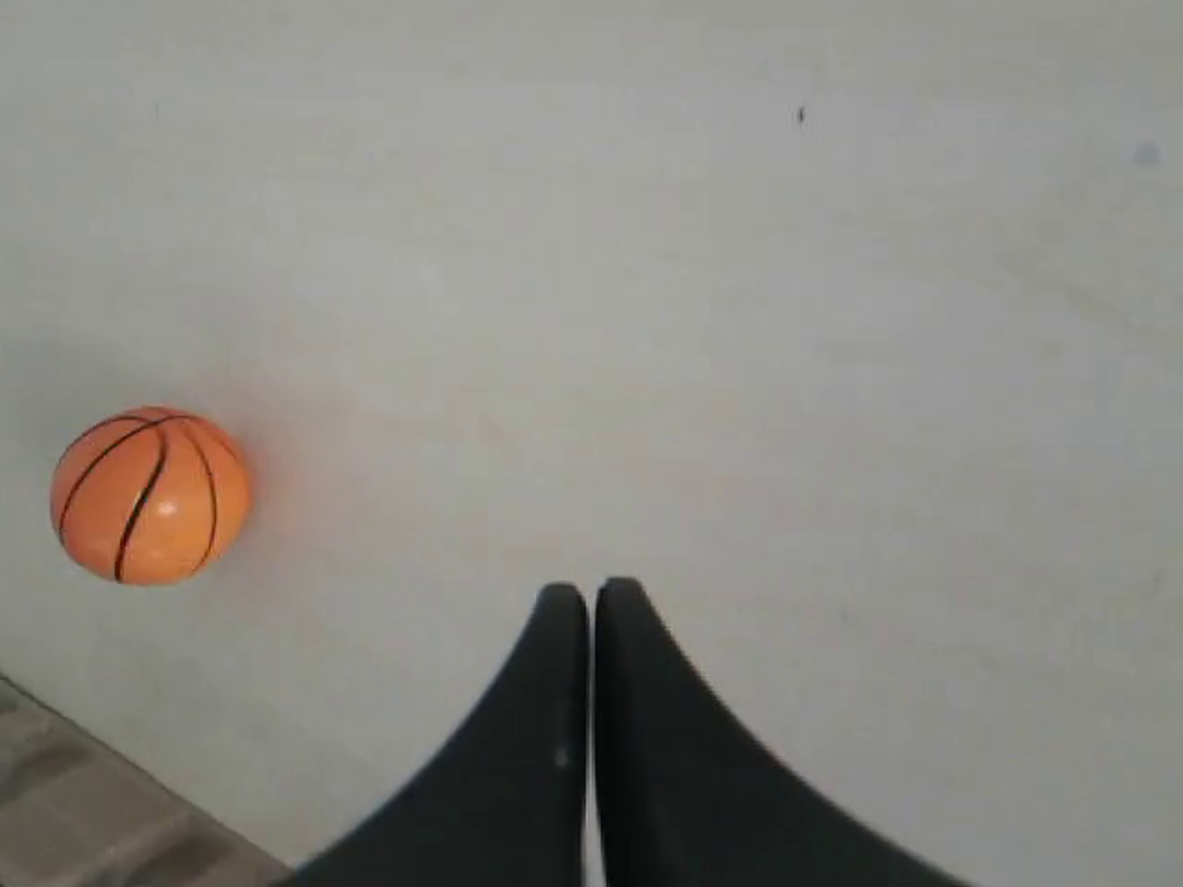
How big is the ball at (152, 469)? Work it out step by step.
Physical size ≈ 5.9 cm
Endpoints: (152, 407), (152, 583)
Size in pixels = 583 - 407 = 176 px
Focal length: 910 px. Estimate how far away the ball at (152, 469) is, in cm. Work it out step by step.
Distance from the camera = focal length * physical size / size in pixels = 910 * 5.9 / 176 = 30.5 cm
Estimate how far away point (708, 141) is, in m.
0.25
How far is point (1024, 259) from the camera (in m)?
0.21
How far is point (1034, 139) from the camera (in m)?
0.21
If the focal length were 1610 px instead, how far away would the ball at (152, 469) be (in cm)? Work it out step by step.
Distance from the camera = focal length * physical size / size in pixels = 1610 * 5.9 / 176 = 54.0 cm
